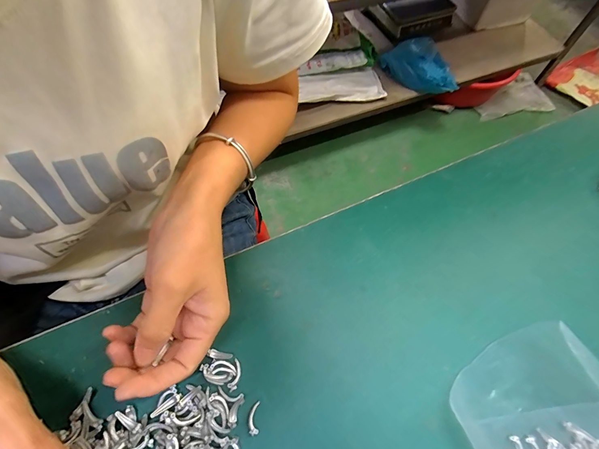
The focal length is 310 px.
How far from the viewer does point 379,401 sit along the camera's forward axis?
231 mm

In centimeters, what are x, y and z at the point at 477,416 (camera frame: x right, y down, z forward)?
(13.0, 14.1, 22.8)

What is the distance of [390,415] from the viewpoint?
22.7 centimetres

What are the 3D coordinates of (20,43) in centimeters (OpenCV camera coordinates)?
(-13.7, -8.9, 15.3)

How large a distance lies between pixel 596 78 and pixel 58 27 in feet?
6.076

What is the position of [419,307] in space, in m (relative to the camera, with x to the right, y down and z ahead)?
(0.104, 0.072, 0.269)

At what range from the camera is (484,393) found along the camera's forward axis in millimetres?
234

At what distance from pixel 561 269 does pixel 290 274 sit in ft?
0.847

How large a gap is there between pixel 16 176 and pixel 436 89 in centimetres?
116.2

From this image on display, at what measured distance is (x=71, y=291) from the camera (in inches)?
13.14

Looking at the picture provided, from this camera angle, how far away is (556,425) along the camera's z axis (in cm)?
22.6

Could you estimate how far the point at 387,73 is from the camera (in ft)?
3.863

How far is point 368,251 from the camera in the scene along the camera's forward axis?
0.944ft

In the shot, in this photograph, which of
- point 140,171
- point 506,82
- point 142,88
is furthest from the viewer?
point 506,82

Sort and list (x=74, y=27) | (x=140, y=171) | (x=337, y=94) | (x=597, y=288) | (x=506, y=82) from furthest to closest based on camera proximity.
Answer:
(x=506, y=82) > (x=337, y=94) > (x=597, y=288) > (x=140, y=171) > (x=74, y=27)

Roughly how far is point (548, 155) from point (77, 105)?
0.436 m

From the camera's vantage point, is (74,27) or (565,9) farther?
(565,9)

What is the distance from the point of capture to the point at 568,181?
330 mm

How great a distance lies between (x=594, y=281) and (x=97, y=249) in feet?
1.569

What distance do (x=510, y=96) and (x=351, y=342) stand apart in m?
1.554

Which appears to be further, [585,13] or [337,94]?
[585,13]

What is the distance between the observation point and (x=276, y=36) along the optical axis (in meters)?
0.246

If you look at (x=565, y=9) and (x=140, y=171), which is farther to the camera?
(x=565, y=9)
